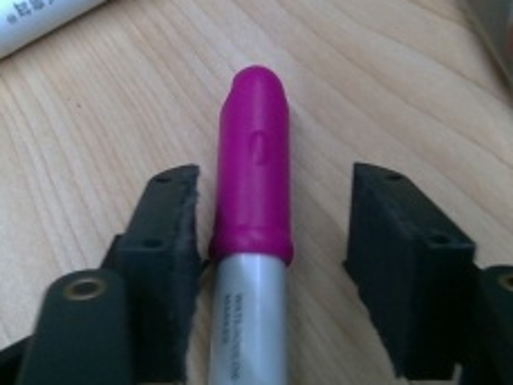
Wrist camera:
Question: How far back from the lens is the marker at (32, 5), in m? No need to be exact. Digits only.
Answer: 0.12

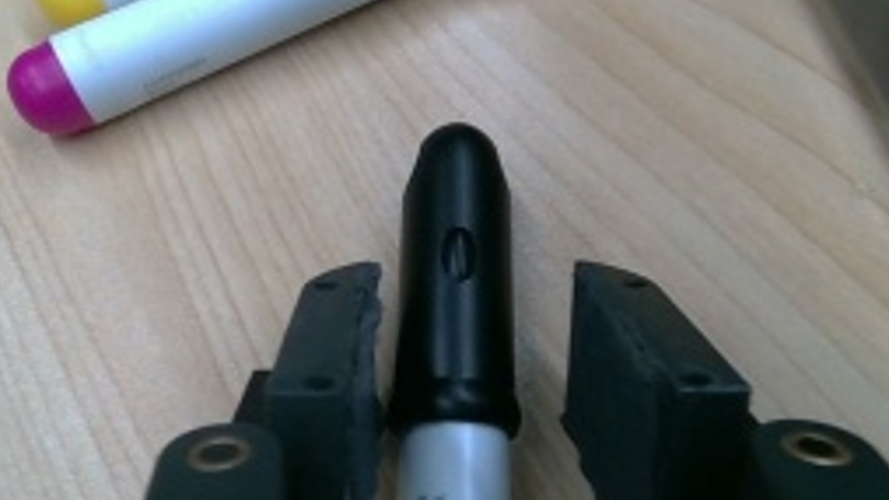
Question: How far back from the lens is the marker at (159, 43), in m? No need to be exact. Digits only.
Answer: 0.12

